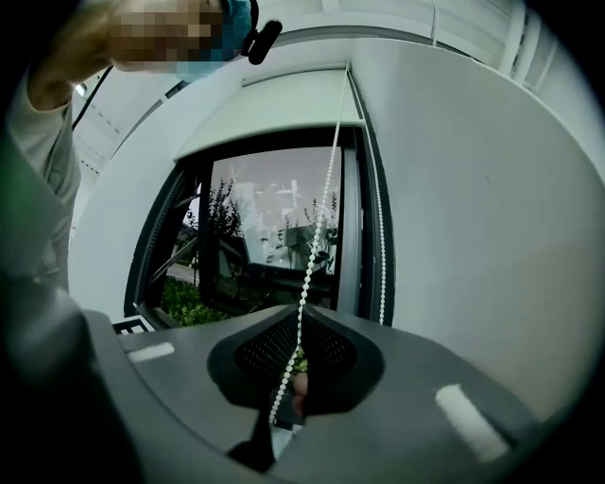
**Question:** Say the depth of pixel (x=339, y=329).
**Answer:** 69 millimetres.

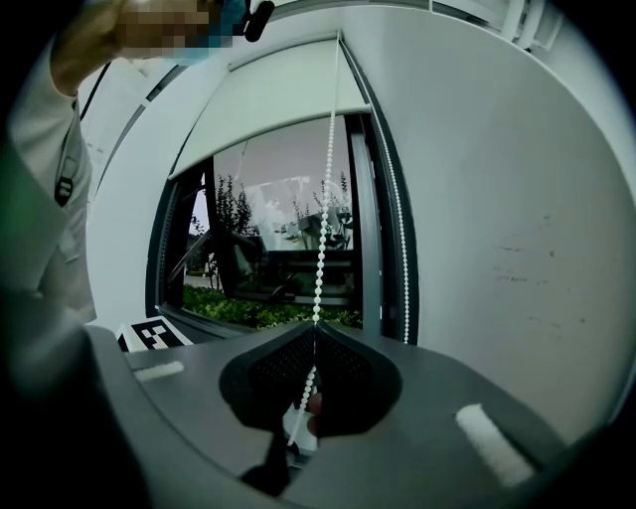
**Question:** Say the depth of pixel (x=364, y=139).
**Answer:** 293 millimetres.

